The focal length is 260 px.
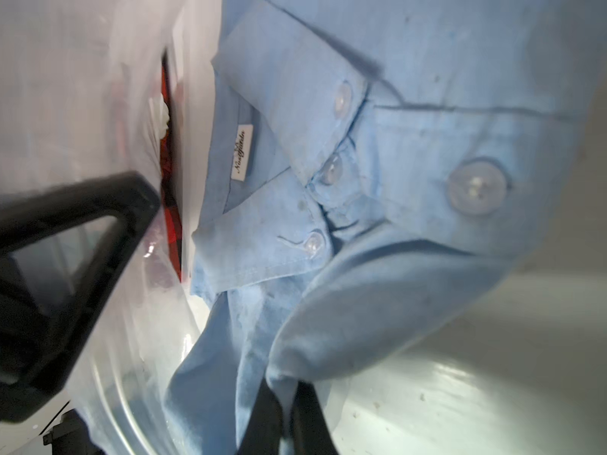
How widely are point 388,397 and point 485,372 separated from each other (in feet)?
0.15

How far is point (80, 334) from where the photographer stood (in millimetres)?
87

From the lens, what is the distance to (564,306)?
82 mm

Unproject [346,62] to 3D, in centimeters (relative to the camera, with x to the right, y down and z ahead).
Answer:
(1.5, -5.5, 9.3)

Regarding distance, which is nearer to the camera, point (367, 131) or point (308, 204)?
point (367, 131)

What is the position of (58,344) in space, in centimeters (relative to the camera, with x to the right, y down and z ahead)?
(-8.6, 3.8, 8.2)

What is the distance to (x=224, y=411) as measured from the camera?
0.451ft

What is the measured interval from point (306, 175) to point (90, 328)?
0.10 m

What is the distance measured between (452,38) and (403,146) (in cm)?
2.6

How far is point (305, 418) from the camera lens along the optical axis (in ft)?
0.22

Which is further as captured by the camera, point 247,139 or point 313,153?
point 247,139

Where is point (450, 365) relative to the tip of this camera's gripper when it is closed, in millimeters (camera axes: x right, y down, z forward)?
(65, 0, 11)

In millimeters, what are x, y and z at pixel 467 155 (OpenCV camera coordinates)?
(40, -17, 66)

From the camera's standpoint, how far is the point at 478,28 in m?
0.07

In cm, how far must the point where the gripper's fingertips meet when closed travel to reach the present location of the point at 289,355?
1.6

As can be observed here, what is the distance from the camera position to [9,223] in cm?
6.9

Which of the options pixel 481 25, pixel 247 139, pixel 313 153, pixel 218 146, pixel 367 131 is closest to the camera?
pixel 481 25

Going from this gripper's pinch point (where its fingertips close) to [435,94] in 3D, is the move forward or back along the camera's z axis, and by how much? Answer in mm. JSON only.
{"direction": "back", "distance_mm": 26}

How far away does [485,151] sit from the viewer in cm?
6.5

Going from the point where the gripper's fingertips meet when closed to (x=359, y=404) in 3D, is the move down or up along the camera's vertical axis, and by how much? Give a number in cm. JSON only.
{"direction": "down", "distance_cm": 3.6}

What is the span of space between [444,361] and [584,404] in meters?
0.04

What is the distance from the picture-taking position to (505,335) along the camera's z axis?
0.305 feet

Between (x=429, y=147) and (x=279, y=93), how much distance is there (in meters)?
0.08

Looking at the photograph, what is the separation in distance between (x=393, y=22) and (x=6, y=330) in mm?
154

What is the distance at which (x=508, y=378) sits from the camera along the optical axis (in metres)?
0.09

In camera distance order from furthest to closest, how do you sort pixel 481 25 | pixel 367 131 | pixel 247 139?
pixel 247 139 → pixel 367 131 → pixel 481 25

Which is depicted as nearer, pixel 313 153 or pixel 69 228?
pixel 69 228
